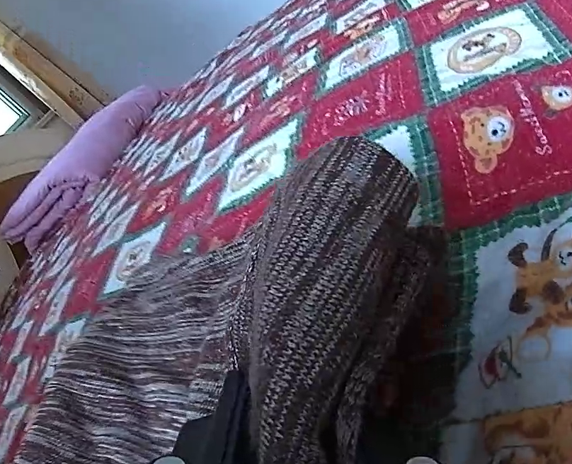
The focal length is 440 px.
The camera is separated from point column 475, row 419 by 0.11 meters.
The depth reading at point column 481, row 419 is 0.11 meters.
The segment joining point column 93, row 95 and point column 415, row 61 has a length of 1.77 meters.
